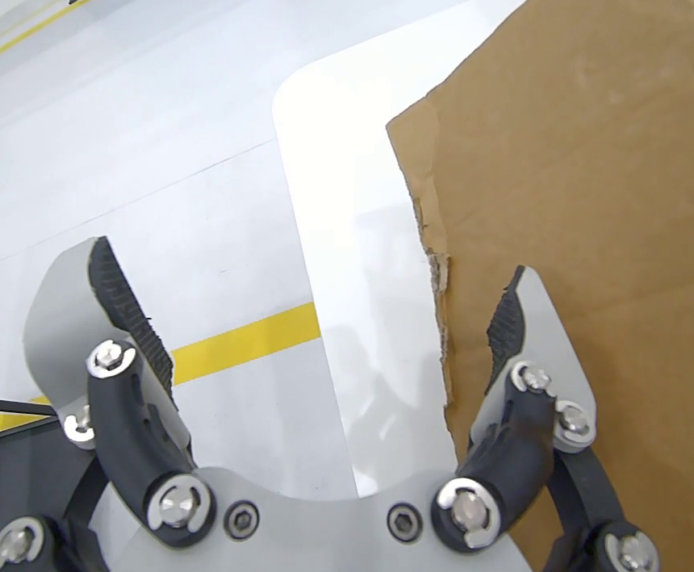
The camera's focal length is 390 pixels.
(1) Distance from camera: which is greater, pixel x=667, y=148 or pixel x=41, y=407? Format: JSON
Solution: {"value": "pixel x=41, y=407"}
(2) How far do you reckon pixel x=5, y=217 is from pixel x=165, y=265, in centimeters? Format: JSON
Solution: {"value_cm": 87.9}
(3) Less than 170 centimetres between the lens and pixel x=215, y=294? Format: JSON
Solution: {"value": true}
(4) Pixel x=431, y=419 — depth, in centimeters? Format: JSON
Solution: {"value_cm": 22.1}
